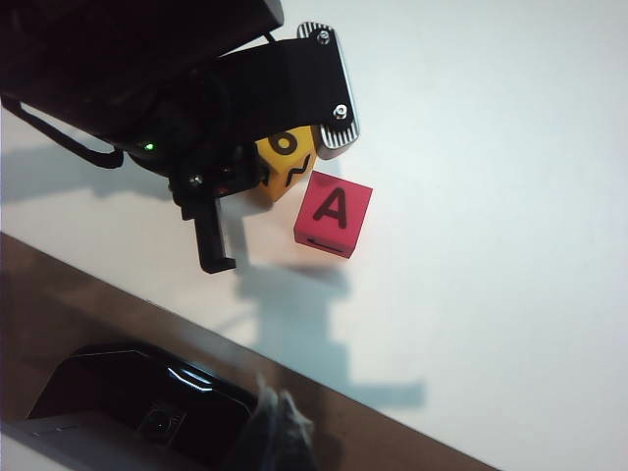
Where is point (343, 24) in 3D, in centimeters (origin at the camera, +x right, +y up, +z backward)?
(2.4, 20.6, -44.0)

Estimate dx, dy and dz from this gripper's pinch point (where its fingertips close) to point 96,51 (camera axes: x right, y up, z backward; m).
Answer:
(-0.066, 0.099, -0.055)

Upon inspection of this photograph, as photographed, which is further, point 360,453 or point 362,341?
point 360,453

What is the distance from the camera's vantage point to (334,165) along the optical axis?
409mm

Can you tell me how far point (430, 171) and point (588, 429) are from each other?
25.2cm

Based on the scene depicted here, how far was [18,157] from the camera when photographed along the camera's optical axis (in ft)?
1.315

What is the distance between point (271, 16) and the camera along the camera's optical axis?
0.524ft

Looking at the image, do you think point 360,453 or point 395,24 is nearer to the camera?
point 395,24

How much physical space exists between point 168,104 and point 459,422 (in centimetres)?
32.4

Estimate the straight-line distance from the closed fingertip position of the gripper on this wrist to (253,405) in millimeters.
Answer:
974

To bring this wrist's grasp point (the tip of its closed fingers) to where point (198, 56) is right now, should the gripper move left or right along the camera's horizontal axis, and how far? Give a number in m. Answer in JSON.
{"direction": "left", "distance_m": 0.036}

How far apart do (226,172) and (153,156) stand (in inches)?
1.60

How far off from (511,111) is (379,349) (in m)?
0.257

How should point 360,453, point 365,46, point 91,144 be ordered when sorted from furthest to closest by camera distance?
point 360,453 → point 365,46 → point 91,144

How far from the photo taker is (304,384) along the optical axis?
1086mm

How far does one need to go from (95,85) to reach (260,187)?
0.230 m

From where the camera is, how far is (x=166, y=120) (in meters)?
0.207

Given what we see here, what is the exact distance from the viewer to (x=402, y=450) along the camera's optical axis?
1071 mm

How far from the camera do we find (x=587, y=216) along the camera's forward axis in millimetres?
406

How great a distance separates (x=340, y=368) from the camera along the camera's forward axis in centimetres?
37.1

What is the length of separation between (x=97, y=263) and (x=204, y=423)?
0.692 metres

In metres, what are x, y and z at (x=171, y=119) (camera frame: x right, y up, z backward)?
(-0.069, 0.053, -0.208)

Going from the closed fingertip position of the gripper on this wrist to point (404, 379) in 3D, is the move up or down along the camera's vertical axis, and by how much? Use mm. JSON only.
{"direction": "down", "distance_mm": 83}

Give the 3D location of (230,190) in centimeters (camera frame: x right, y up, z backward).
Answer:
(-5.1, 2.5, -25.6)

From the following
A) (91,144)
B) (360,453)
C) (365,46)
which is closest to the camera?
(91,144)

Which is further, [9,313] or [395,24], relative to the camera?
[9,313]

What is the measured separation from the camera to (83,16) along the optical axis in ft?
0.461
